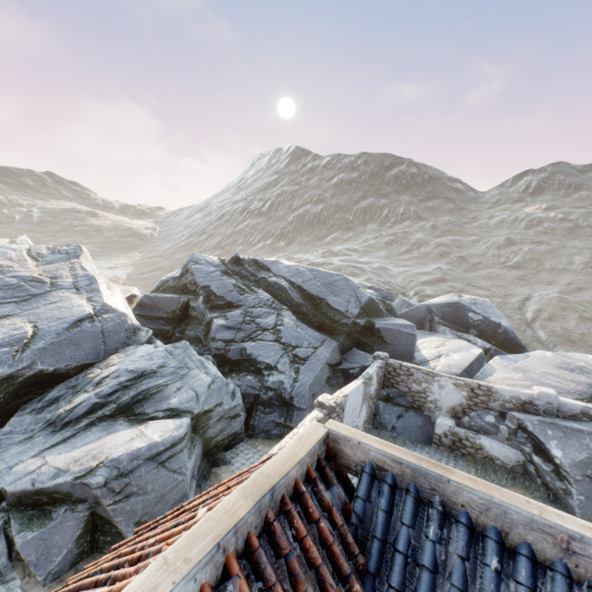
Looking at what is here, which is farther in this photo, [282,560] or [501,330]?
[501,330]

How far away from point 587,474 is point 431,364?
6.99m

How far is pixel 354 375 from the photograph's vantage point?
609 inches

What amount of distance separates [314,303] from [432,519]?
15.5 metres

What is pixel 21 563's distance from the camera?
22.8 feet

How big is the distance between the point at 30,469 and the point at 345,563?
9.41 metres

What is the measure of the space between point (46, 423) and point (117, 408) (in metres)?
2.01

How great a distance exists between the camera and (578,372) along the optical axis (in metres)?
15.5

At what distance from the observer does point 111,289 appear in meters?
14.7

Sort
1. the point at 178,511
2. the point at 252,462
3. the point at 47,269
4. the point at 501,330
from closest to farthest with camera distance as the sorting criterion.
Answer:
the point at 178,511 → the point at 252,462 → the point at 47,269 → the point at 501,330

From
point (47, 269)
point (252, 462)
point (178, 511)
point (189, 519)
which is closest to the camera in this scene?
point (189, 519)

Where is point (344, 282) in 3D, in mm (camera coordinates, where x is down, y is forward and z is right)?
(-868, 19156, 3143)

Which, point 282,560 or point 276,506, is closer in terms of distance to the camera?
point 282,560

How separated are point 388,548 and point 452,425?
1219 cm

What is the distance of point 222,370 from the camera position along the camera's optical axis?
13.9 meters

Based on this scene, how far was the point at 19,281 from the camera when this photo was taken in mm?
12836

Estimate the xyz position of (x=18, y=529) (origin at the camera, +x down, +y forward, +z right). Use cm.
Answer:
(531, 673, -632)

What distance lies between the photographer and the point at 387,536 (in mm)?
2352

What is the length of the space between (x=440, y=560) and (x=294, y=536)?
3.62 feet

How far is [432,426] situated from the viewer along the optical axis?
13.4 m

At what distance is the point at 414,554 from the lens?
7.36ft

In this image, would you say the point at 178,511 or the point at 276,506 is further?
the point at 178,511

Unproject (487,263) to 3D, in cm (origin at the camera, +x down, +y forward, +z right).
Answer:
(-597, 5378, 3487)
